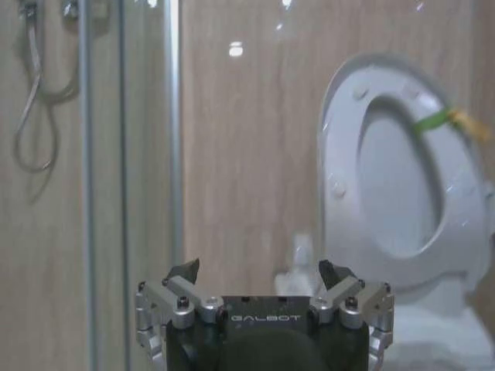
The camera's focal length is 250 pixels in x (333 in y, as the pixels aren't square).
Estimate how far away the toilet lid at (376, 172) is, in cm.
59.0
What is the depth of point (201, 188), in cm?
93.1
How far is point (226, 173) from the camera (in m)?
0.933
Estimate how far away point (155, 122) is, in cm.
86.7
